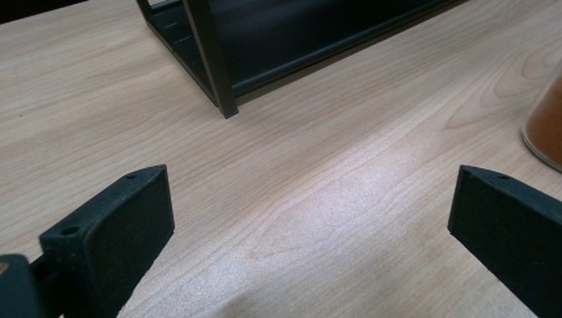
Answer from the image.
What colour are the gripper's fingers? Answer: Black
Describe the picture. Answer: Two open gripper fingers are above a light wood-grain surface, with a dark framed object at the top and part of a rounded container with orange-brown contents at the right edge.
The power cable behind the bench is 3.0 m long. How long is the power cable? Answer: 3.0 m
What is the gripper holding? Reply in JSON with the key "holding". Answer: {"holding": null}
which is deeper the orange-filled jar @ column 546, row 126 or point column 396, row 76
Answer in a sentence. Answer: Seen from the camera, of the orange-filled jar @ column 546, row 126 and point column 396, row 76 the further one is point column 396, row 76.
